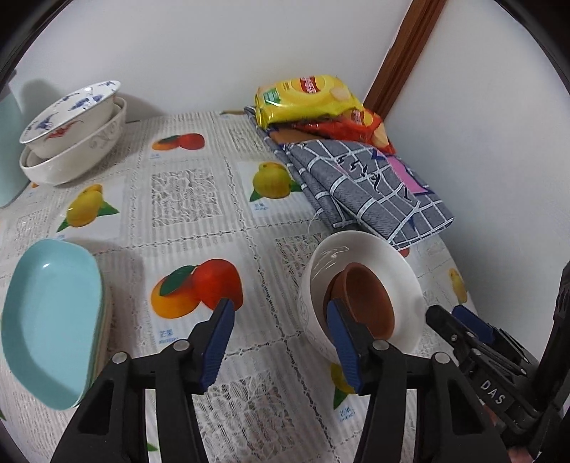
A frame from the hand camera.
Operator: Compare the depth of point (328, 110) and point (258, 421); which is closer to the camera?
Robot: Point (258, 421).
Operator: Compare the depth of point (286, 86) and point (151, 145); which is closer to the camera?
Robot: Point (151, 145).
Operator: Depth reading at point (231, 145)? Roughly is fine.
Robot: 31 cm.
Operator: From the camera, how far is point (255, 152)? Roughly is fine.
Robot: 31 cm.
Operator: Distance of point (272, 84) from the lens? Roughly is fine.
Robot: 32 cm.
